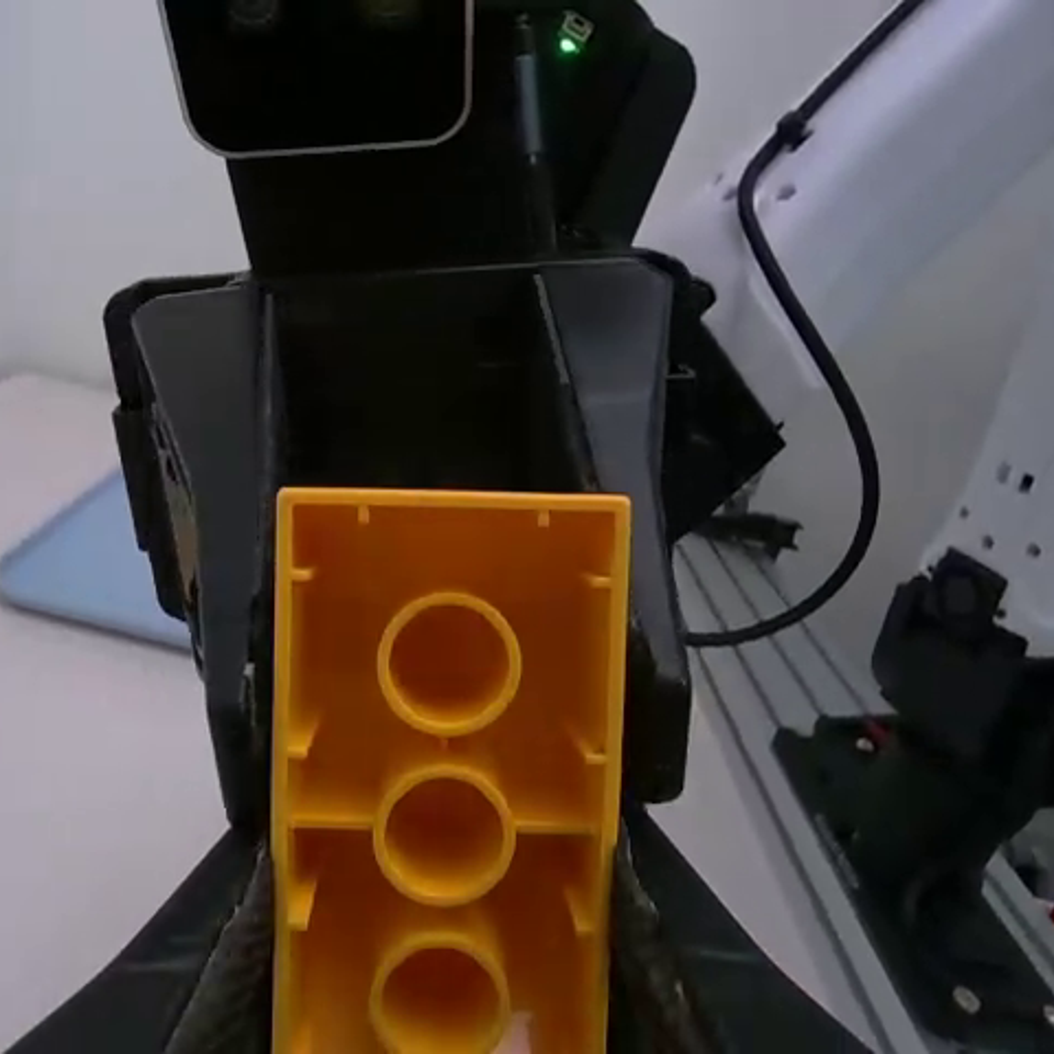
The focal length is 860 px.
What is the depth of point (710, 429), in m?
0.247
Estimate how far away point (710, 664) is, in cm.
67.5
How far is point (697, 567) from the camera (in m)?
0.844
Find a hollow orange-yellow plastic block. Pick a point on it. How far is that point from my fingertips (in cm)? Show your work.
Where the fingertips would meet: pixel (425, 846), depth ≈ 9.5 cm
Hollow orange-yellow plastic block: pixel (453, 624), depth ≈ 7.9 cm
Forward = object depth − fingertip depth = 7.9 − 9.5 = -1.6 cm
Right of the fingertips ≈ 0.3 cm
Down from the fingertips ≈ -2.6 cm
Distance = √(forward² + right² + down²) = √((-1.6)² + 0.3² + (-2.6)²) = 3.1 cm
